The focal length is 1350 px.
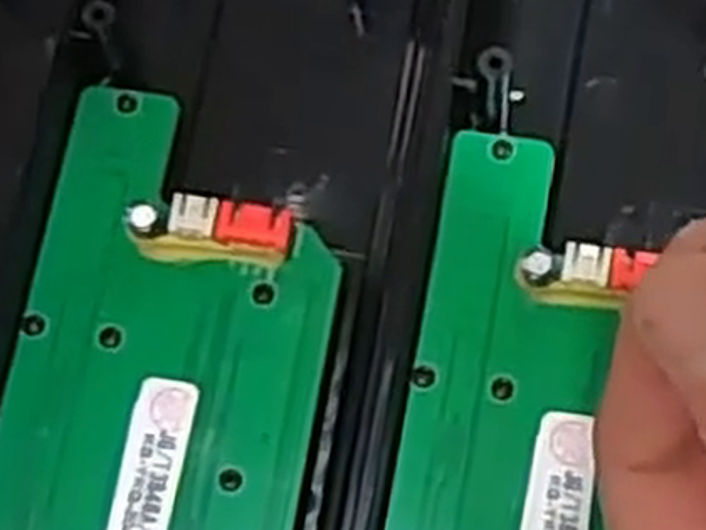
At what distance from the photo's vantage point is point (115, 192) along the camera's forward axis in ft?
0.82

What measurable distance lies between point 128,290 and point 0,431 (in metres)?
0.03

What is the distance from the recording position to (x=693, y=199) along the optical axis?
9.94 inches

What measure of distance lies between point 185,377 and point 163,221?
0.03 m

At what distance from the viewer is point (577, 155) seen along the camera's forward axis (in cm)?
25.9

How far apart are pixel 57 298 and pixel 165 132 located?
3.7cm

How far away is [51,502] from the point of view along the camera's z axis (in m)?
0.23

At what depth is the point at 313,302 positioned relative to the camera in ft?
0.79

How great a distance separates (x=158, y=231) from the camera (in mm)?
242

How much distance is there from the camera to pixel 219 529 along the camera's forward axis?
228mm

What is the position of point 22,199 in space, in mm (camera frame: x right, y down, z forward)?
(-60, -12, 253)

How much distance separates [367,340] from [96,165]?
5.9 cm

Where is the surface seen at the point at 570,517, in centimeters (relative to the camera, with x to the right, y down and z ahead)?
(3.7, 4.3, 22.4)

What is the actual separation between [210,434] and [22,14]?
9.3cm

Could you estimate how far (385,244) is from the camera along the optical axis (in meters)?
0.25

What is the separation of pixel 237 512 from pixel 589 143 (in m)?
0.10

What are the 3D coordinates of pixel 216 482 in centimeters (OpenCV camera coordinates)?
(-2.3, 3.7, 23.0)

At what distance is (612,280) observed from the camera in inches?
9.15
